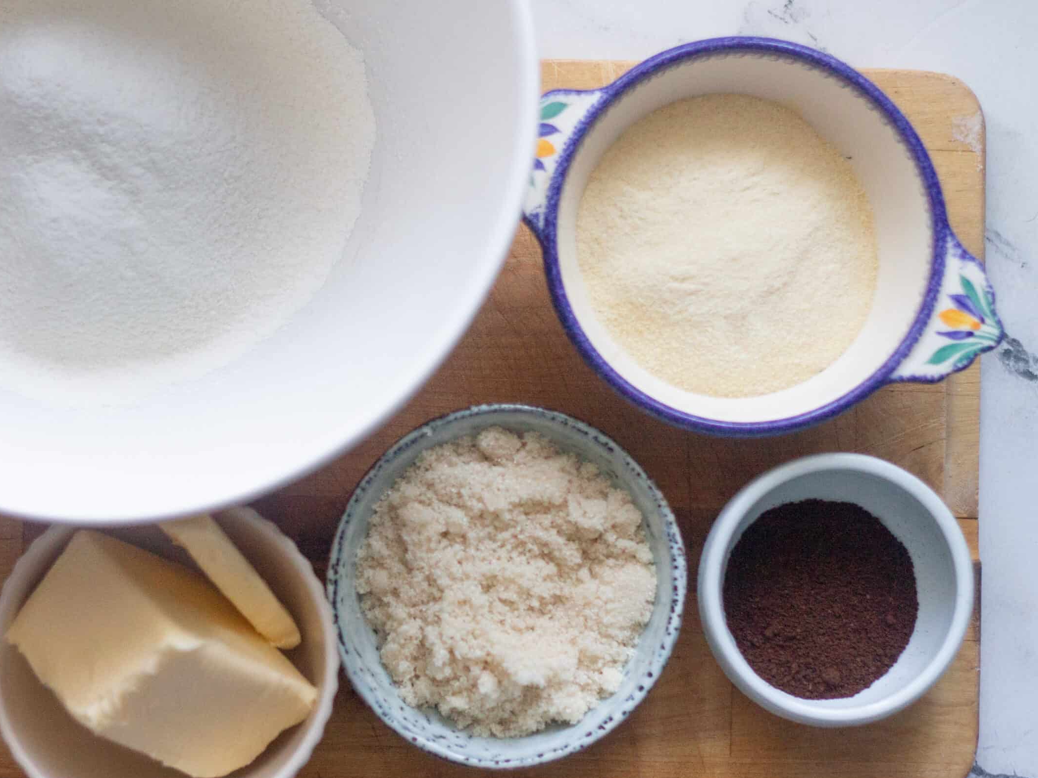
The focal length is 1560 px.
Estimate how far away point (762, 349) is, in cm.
47.9
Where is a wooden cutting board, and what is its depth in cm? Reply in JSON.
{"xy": [675, 461], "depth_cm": 50.2}
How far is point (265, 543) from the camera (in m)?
0.480
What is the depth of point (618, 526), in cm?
48.4
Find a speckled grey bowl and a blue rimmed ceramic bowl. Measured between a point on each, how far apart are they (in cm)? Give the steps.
Speckled grey bowl: pixel (366, 638), depth ≈ 48.5 cm
Blue rimmed ceramic bowl: pixel (889, 173), depth ≈ 48.0 cm
Difference across the image ≈ 21.6 cm
Depth difference = 48.5 − 48.0 = 0.5 cm
Straight-line distance = √(difference across the image² + depth difference²) = √(21.6² + 0.5²) = 21.6 cm
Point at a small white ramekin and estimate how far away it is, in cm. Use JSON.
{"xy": [906, 526], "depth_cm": 49.7}
